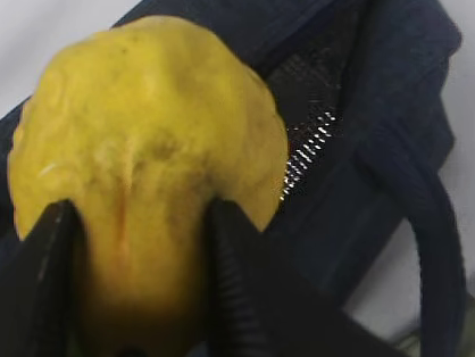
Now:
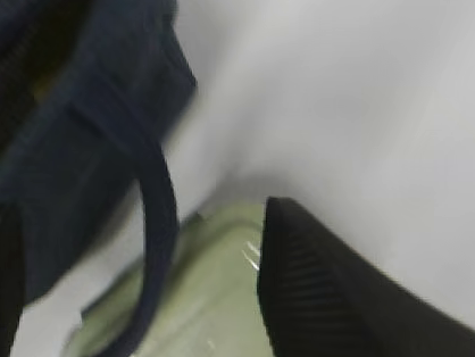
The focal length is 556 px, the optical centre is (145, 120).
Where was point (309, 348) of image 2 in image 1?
on the gripper
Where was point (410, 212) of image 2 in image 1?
out of view
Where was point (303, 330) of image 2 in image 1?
on the gripper
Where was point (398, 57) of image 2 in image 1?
out of view
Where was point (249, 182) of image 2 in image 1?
out of view
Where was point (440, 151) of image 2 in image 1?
out of view
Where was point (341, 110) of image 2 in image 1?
out of view
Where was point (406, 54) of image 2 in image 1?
out of view
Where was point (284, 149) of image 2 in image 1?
out of view
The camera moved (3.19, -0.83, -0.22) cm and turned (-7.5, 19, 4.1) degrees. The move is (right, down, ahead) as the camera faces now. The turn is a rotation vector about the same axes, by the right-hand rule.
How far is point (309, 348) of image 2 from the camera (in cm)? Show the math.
Same point in image 1: it moves with the camera, so can't triangulate
Depth ≈ 9.3 cm
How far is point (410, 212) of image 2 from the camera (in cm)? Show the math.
Same point in image 1: out of view, so can't triangulate
Depth ≈ 33.3 cm
